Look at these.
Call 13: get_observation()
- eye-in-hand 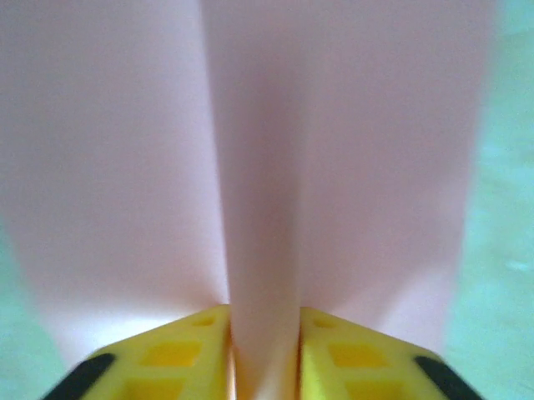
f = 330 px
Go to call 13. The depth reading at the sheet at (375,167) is 10 centimeters.
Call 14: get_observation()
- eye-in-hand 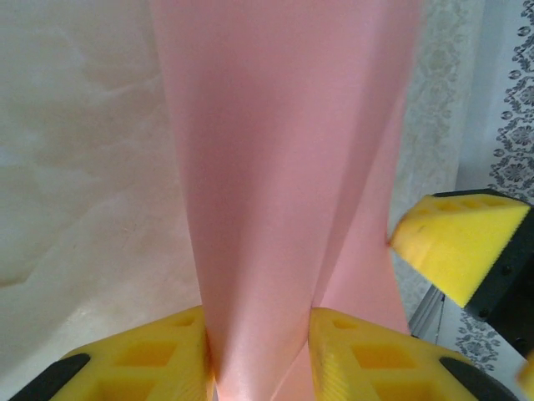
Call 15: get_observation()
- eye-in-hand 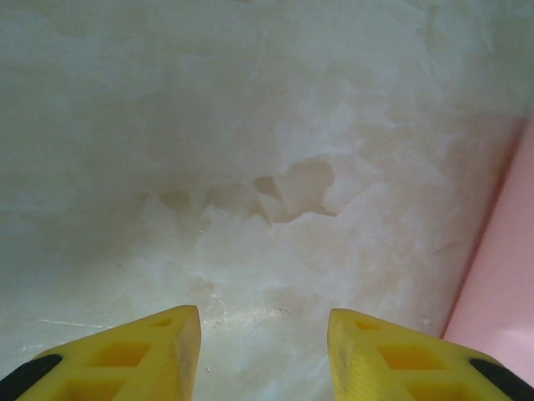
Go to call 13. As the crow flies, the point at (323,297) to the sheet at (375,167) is 5 centimeters.
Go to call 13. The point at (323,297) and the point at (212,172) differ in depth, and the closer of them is the point at (212,172).
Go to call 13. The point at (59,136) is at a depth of 9 centimeters.
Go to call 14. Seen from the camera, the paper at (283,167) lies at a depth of 14 centimeters.
